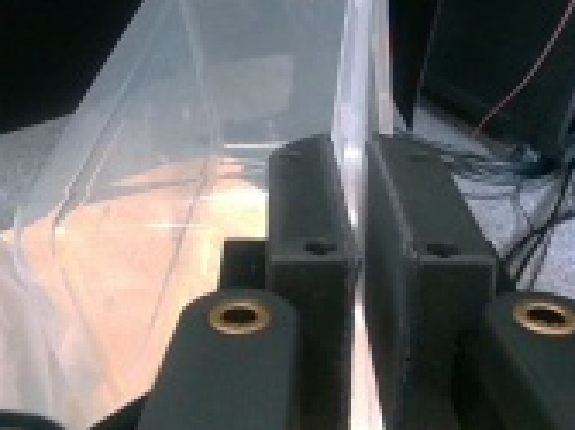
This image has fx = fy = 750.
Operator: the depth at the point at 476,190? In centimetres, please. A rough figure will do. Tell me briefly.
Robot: I'd say 167 cm.
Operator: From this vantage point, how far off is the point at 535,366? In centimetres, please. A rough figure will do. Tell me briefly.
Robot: The point at 535,366 sits about 7 cm away.
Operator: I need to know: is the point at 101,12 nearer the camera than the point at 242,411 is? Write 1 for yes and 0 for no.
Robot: 0
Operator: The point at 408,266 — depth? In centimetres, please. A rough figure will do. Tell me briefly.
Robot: The point at 408,266 sits about 8 cm away.
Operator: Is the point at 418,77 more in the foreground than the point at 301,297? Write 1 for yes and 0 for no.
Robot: 0
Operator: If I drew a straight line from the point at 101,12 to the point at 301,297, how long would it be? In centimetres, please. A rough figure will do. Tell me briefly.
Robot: They're about 140 cm apart.
